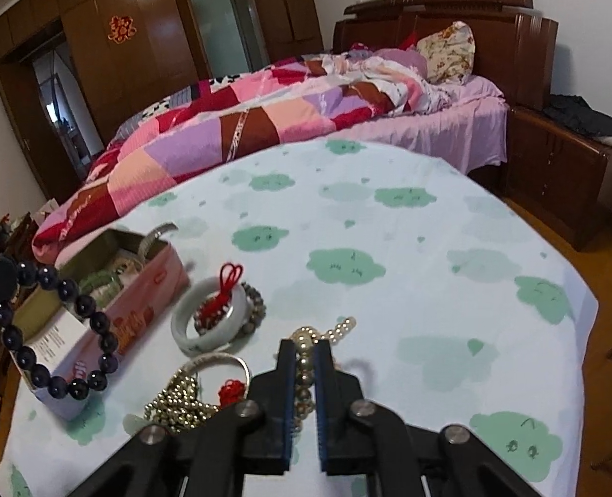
Query: So how far away from us is pixel column 287, row 329 in this picture?
[A] 22.9 cm
[B] 14.3 cm
Result: A
Query: How far does pixel column 455, row 33 lie from the point of view of this shot?
[A] 25.3 cm
[B] 53.5 cm
[C] 113.3 cm
Result: C
Query: In terms of depth, which comes first from the camera: pixel column 220, row 96 or pixel column 264, row 290?
[A] pixel column 264, row 290
[B] pixel column 220, row 96
Result: A
Query: depth check: pixel column 55, row 326 vs pixel column 359, row 331, which is farther
[A] pixel column 55, row 326
[B] pixel column 359, row 331
Result: A
